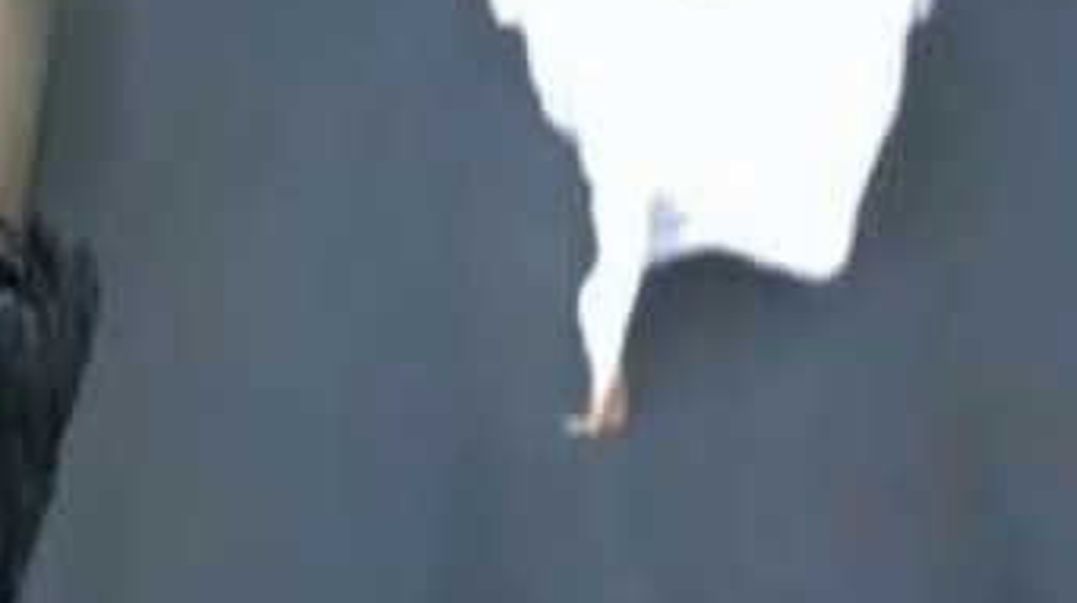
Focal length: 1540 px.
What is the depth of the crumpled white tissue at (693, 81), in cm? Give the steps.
Actual size ≈ 4.7 cm
Edges: (541, 114), (915, 35)
Size in pixels = sqrt((915 - 541)^2 + (114 - 35)^2) = 382 px
Depth = focal length * actual size / size in pixels = 1540 * 4.7 / 382 = 18.9 cm
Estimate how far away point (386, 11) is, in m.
0.209
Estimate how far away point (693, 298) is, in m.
0.190
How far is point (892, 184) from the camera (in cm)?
19.8
